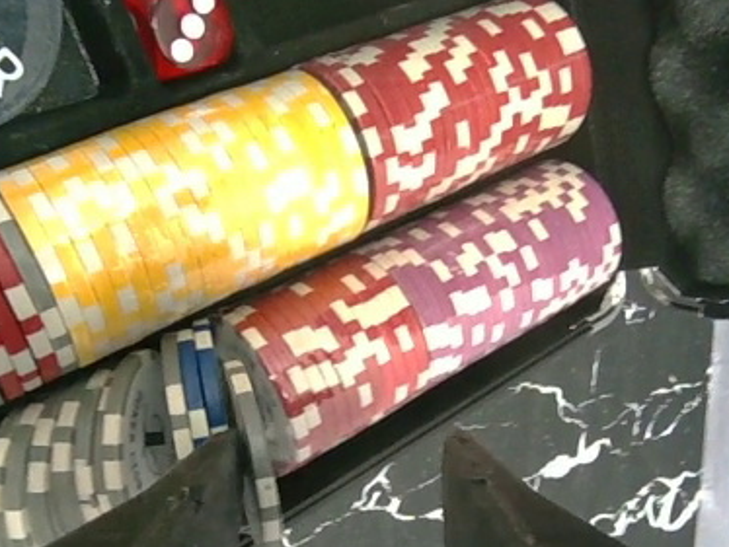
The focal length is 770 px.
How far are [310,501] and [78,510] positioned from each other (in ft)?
0.186

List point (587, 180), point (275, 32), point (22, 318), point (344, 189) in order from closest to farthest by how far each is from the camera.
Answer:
point (22, 318)
point (344, 189)
point (275, 32)
point (587, 180)

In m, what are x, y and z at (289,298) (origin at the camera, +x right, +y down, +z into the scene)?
(-0.017, 0.006, 0.171)

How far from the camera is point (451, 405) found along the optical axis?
0.199m

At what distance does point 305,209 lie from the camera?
0.155 metres

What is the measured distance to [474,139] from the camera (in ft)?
0.578

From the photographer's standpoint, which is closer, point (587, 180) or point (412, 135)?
point (412, 135)

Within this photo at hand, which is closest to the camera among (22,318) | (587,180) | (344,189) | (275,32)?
(22,318)

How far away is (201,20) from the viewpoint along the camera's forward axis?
0.523 feet

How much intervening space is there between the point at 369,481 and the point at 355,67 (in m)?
0.127

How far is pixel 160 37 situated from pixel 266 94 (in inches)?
0.93

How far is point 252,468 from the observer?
13.8 cm

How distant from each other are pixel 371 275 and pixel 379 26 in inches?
2.27

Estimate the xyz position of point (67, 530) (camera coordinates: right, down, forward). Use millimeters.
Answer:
(-57, 49, 141)

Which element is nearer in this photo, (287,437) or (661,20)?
(287,437)

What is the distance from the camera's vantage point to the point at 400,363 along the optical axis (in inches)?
6.76

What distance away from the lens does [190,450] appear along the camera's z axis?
0.138 metres

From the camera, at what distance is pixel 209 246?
0.475ft

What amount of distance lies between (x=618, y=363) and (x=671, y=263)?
7.6 cm

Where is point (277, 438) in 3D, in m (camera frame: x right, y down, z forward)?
(-0.018, 0.035, 0.159)

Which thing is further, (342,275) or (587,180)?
(587,180)

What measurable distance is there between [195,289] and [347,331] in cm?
3.6

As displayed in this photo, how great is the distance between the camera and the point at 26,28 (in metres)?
0.154
